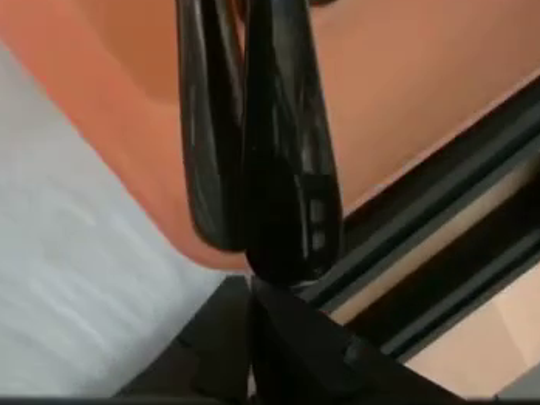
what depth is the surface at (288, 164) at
87 mm
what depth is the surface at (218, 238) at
92 mm
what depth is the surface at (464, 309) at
219 mm
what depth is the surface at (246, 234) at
91 mm
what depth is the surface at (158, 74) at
138 mm
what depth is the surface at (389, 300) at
217 mm
